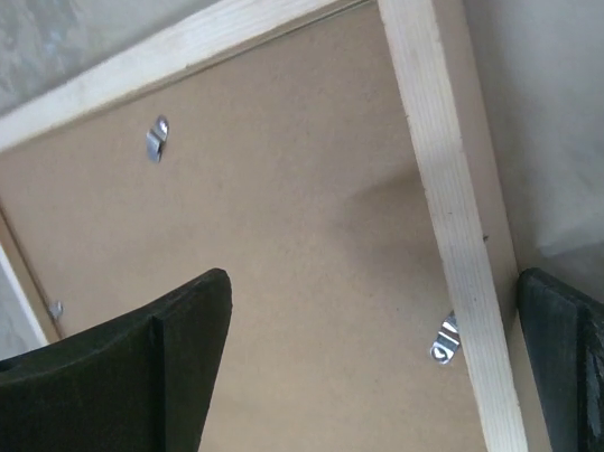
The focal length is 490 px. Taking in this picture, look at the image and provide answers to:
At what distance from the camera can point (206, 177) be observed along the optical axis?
0.687 feet

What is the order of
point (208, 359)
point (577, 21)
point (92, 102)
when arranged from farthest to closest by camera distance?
point (92, 102), point (208, 359), point (577, 21)

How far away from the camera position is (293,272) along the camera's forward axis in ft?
0.64

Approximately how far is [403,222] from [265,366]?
0.11m

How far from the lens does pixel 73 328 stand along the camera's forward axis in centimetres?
34.9

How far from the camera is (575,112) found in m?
0.12

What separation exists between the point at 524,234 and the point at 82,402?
0.384 feet

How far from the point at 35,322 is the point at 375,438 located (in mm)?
274

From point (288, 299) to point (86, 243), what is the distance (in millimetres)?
149

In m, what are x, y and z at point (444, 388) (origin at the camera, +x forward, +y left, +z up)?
(0.167, -0.050, -0.058)

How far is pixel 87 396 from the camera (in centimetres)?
8.2

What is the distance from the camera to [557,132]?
0.399ft

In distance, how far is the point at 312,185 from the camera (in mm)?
175

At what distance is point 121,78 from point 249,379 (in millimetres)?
145

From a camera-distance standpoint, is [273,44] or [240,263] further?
[240,263]

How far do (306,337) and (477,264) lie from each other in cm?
9.4

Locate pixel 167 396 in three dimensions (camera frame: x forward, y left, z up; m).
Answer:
(0.110, 0.029, -0.037)

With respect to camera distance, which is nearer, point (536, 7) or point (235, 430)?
point (536, 7)

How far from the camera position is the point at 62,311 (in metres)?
0.35

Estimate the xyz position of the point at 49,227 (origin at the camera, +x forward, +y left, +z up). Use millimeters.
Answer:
(319, 150, -1)

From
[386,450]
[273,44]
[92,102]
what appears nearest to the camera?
[273,44]

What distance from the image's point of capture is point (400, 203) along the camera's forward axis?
0.503 feet

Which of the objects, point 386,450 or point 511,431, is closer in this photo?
point 511,431
